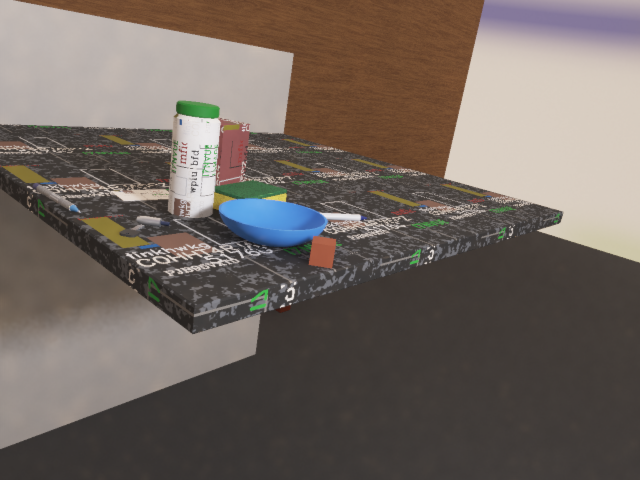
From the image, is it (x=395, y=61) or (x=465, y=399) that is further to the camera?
(x=395, y=61)

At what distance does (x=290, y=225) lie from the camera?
0.716 meters

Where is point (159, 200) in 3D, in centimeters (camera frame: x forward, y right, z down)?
(76.9, -24.0, -5.9)

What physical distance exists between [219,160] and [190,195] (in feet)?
0.402

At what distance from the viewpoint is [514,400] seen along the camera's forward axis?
2.017 m

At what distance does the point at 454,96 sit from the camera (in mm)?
5184

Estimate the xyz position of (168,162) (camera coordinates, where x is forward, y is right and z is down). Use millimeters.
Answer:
(1037, -305, -156)

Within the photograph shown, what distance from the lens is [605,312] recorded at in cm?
308.3

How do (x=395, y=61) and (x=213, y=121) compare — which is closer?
(x=213, y=121)

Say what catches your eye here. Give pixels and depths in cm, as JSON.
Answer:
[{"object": "jar", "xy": [193, 160], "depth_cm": 66.8}, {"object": "bowl", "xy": [272, 219], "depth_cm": 72.3}]

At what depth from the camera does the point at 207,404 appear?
1.712m

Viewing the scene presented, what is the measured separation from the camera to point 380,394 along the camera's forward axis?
6.293ft

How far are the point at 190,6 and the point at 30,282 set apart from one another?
87.18 inches

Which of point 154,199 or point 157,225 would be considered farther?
point 154,199

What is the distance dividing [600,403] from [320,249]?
6.521 feet

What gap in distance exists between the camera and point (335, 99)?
4.036 m

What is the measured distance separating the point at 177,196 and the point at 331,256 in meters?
0.232

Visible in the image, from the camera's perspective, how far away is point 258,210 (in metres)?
0.723
